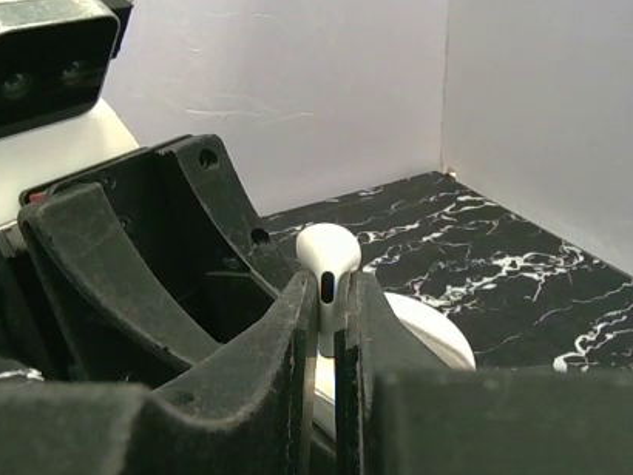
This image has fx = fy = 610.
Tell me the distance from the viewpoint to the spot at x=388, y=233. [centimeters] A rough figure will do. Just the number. 73
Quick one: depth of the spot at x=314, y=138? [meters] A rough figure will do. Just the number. 0.80
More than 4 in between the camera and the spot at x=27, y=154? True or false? True.
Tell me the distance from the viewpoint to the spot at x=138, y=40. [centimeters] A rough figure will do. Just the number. 64
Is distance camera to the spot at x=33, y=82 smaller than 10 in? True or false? True.
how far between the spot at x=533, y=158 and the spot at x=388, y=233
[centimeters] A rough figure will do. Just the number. 21
